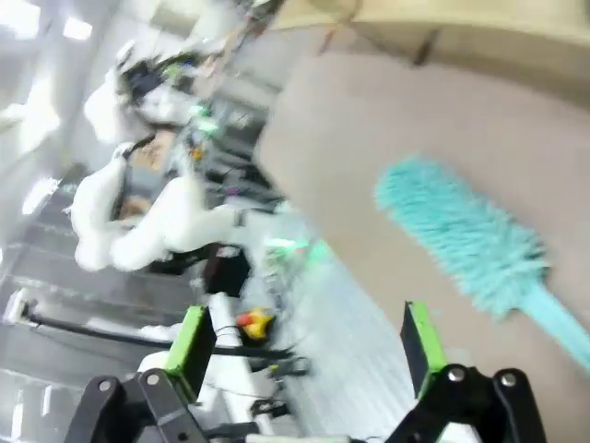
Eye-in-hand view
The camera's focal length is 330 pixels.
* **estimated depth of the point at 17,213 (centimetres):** 343.2
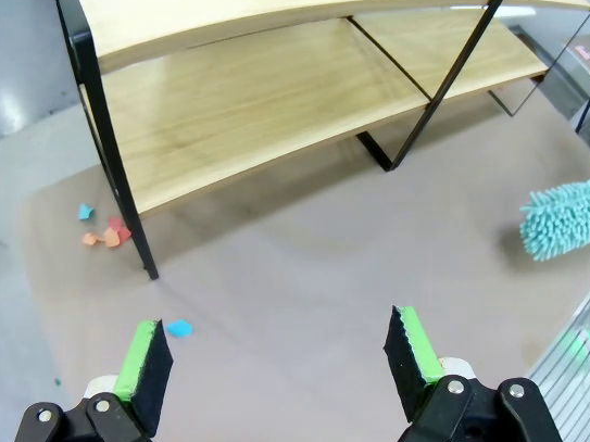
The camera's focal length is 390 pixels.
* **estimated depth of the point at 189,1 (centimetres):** 22.1
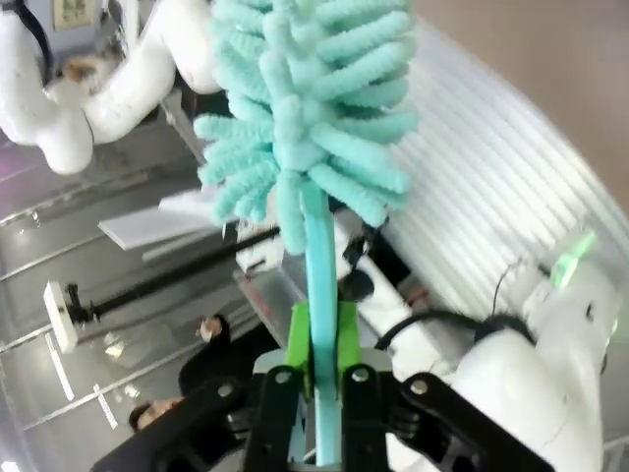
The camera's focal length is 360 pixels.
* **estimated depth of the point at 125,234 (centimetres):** 78.0
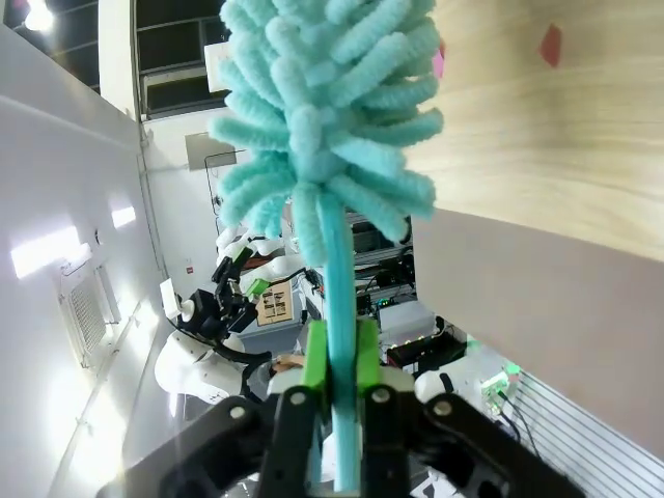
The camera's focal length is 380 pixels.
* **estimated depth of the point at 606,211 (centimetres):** 14.1
